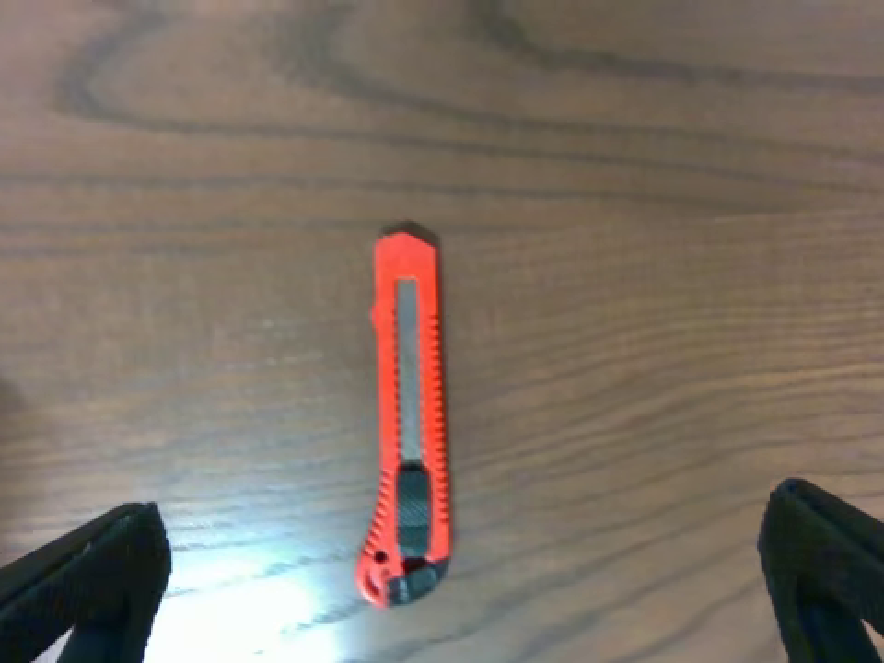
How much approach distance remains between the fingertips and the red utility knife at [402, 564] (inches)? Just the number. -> 4.2
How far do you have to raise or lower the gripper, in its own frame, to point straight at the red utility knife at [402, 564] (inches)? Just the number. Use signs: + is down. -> 4.5
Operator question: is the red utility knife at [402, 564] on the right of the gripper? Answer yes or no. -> No.
